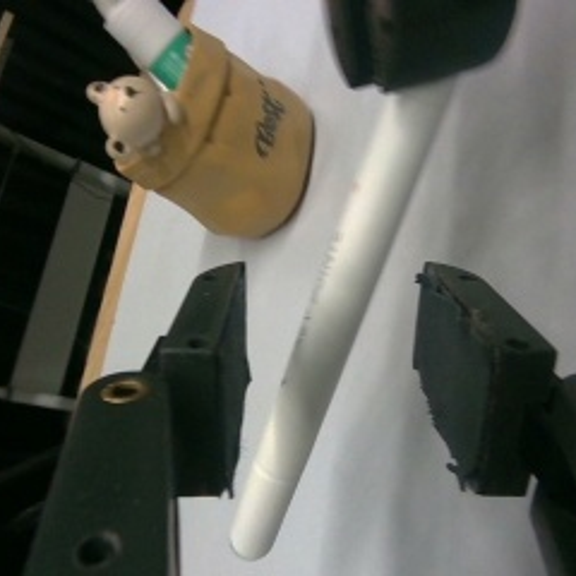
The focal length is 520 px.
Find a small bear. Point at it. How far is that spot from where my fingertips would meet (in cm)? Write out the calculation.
Where the fingertips would meet: at (329, 323), depth ~ 11.4 cm
Small bear: at (130, 114), depth ~ 20.4 cm
Forward = object depth - fingertip depth = 20.4 - 11.4 = 9.0 cm
Right of the fingertips ~ -7.0 cm
Down from the fingertips ~ -7.6 cm
Straight-line distance = sqrt(forward**2 + right**2 + down**2) = sqrt(9.0**2 + (-7.0)**2 + (-7.6)**2) = 13.7 cm
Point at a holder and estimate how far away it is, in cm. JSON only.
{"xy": [241, 145], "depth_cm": 23.5}
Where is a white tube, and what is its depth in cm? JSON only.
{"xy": [147, 30], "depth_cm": 23.0}
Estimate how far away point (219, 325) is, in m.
0.087
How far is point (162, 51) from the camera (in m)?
0.233
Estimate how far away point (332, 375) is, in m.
0.116
